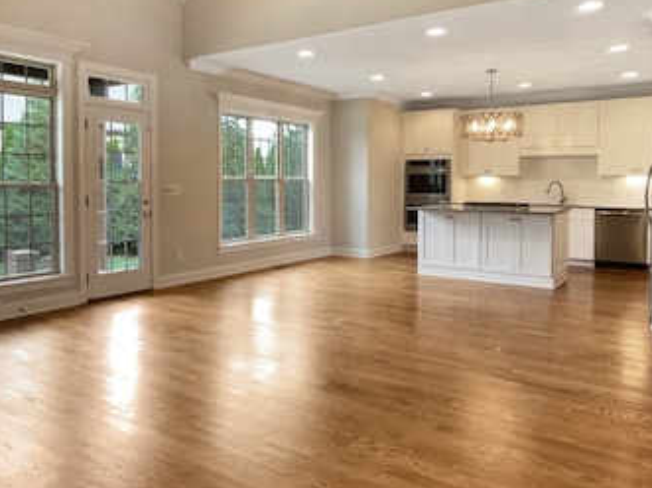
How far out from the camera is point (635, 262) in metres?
9.29

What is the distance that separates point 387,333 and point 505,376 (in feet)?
4.15

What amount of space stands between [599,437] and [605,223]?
703cm

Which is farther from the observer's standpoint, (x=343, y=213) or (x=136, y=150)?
(x=343, y=213)

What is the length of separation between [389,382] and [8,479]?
2.23 metres

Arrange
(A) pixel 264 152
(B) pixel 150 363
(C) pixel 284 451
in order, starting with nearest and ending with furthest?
(C) pixel 284 451 < (B) pixel 150 363 < (A) pixel 264 152

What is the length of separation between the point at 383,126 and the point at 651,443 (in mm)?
8218

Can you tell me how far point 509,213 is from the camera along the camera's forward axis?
25.4ft

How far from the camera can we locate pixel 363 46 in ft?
22.0

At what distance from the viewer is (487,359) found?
439 cm

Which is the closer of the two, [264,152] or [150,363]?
[150,363]

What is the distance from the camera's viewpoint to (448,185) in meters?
10.9

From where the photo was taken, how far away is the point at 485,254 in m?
8.03

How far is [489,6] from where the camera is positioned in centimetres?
533

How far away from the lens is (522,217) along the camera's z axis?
25.2ft

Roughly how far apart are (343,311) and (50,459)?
3.67m

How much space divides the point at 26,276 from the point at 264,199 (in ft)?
13.8

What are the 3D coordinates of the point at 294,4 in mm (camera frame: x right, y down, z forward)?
(-346, -2379, 6227)

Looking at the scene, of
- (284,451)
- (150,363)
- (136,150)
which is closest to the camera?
(284,451)

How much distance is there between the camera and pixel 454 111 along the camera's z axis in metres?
10.8

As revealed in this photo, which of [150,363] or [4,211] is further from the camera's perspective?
[4,211]

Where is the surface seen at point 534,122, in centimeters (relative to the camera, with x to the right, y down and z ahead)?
(321, -188, 1021)

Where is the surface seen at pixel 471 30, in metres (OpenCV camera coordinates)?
(1.35, -2.02, 6.15)
